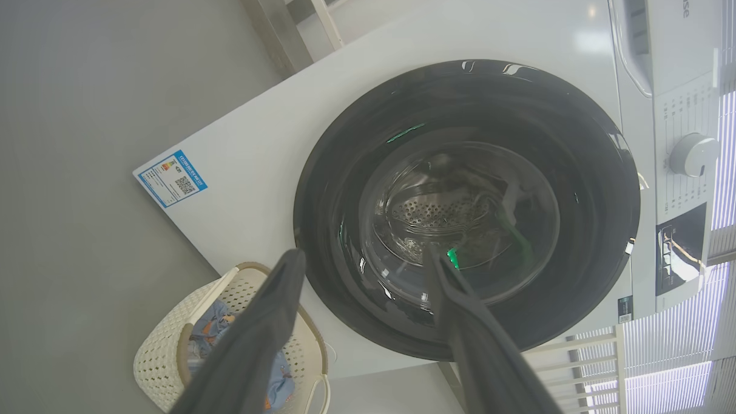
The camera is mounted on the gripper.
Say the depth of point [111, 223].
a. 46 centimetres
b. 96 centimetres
a.
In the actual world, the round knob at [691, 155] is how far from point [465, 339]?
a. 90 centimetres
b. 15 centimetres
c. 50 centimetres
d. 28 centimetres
c.
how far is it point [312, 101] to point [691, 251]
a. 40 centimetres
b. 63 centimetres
b.
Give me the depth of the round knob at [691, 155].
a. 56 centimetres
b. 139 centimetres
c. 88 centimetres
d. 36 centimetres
d.
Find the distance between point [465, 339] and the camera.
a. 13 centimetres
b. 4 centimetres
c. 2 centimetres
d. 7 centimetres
d.
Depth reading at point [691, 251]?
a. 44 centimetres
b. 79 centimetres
a.
